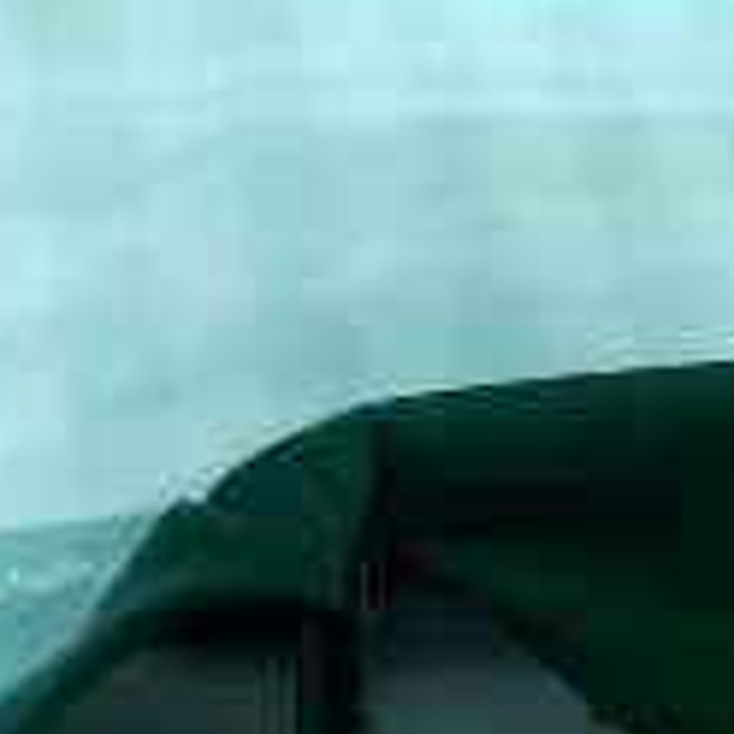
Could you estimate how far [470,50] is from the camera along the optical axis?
630 mm

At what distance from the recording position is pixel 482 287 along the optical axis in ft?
1.933

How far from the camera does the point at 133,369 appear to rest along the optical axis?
20.88 inches

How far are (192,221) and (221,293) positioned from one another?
3.2cm

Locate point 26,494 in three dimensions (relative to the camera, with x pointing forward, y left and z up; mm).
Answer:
(501, 120, -45)

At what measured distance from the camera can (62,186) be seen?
55.0cm

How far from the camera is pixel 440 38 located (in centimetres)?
62.8

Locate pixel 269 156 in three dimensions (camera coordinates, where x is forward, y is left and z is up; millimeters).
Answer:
(582, 40, 86)

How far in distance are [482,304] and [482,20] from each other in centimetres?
14.0

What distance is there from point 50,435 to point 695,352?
274 millimetres

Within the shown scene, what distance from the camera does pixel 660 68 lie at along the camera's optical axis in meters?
0.661

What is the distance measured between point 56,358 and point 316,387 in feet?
0.326

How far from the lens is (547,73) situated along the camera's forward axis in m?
0.640

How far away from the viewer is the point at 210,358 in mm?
541

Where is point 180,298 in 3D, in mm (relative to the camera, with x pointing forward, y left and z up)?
(547, 72, 26)

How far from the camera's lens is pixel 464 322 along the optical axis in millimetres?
580

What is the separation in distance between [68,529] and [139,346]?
76 millimetres

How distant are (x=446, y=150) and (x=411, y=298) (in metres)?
0.074
